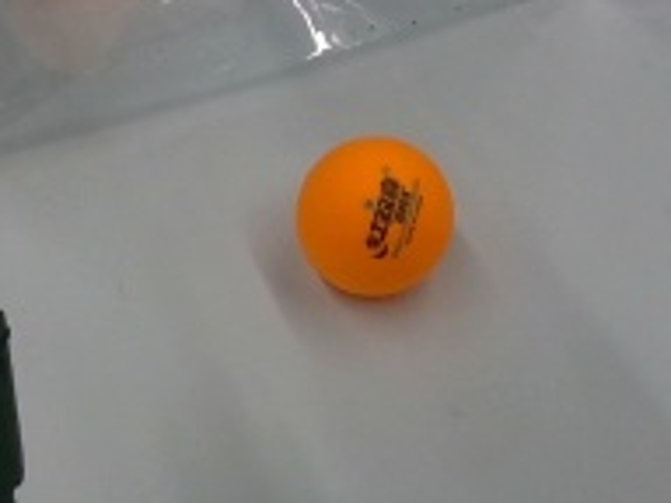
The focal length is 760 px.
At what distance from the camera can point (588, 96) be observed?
25.1 cm

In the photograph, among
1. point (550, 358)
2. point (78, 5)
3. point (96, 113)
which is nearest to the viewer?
point (550, 358)

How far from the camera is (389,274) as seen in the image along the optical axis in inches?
7.18

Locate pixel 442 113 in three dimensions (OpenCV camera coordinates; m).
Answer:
(0.033, -0.043, 0.242)

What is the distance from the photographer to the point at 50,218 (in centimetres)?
20.8

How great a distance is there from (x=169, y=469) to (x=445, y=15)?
0.180 metres

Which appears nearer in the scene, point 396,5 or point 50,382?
point 50,382

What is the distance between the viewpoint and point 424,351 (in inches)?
7.67

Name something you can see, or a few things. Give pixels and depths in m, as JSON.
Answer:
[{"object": "loose ball", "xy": [375, 218], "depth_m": 0.176}]

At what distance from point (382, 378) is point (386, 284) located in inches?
0.96

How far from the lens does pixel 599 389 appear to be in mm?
193

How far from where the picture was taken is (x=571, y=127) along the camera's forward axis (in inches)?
9.56

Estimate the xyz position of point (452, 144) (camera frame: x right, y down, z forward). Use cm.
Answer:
(3.6, -3.2, 23.5)

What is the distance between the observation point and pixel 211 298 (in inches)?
7.82

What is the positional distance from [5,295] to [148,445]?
5.7 cm

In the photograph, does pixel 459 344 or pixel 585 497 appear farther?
pixel 459 344

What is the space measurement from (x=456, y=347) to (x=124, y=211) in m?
0.098

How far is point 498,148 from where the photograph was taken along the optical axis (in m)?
0.235
